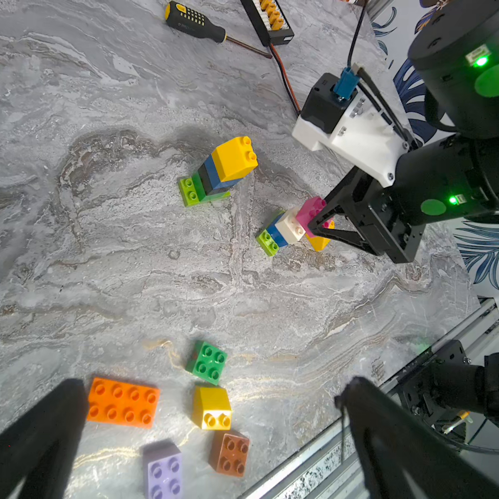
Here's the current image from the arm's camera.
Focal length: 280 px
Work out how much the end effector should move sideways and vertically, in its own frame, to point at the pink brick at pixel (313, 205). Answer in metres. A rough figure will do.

Right by 0.11 m, down by 0.03 m.

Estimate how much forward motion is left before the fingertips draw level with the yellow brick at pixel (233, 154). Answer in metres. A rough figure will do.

0.22 m.

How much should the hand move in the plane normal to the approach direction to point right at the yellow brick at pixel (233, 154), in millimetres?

Right by 16 mm, up by 30 mm.

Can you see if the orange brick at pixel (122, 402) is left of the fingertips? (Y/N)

Y.

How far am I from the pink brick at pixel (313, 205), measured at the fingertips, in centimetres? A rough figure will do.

28 cm.

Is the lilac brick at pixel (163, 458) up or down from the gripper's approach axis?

Down.

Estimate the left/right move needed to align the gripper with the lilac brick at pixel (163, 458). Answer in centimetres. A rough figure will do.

Left by 5 cm.

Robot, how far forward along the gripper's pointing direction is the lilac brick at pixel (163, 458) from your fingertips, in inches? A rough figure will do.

3 in.

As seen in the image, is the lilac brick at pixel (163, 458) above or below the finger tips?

Below.

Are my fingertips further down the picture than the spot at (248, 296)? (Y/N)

Y.

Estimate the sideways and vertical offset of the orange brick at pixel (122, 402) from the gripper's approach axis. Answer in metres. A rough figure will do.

Left by 0.09 m, down by 0.15 m.

